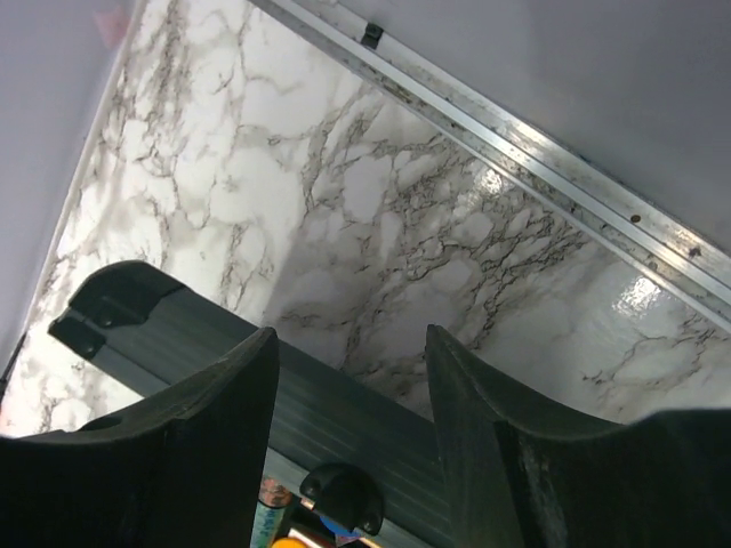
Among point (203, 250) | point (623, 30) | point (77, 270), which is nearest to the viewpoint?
point (623, 30)

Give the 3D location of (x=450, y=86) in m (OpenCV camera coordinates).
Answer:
(0.063, -0.148, 0.345)

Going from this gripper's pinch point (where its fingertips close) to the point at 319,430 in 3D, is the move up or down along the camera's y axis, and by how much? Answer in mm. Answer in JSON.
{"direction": "down", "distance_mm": 41}

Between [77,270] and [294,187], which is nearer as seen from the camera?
[294,187]

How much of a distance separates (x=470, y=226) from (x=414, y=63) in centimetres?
13.6

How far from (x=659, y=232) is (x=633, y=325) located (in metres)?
0.071

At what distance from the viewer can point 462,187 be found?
1.162 ft

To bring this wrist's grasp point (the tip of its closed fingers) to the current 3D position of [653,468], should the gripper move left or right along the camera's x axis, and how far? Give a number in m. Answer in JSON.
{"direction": "right", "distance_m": 0.028}

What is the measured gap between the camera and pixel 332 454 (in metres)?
0.172

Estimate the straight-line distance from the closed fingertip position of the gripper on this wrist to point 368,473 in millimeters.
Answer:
59

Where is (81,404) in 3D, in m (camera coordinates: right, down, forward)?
(-0.355, 0.158, 0.547)

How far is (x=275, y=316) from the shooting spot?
1.412 feet

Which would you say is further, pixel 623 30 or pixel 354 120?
pixel 354 120

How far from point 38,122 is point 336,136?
29.2 cm

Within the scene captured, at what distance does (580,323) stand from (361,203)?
0.200 metres

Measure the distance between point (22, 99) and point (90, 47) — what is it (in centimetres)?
7.8

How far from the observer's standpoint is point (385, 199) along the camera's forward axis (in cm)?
37.4

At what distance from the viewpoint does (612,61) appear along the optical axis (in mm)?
308

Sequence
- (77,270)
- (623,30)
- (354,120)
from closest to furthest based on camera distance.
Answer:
(623,30) → (354,120) → (77,270)

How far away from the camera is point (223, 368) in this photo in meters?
0.104

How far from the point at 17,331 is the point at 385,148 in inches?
20.73

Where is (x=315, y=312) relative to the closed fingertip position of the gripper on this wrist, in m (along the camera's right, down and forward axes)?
(-0.043, 0.013, 0.266)

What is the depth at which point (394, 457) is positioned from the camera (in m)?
0.172

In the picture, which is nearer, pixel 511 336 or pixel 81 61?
pixel 511 336

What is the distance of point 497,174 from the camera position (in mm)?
345

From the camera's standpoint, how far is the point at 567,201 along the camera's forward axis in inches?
13.31

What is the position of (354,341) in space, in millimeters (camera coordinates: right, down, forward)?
(-13, 59, 408)
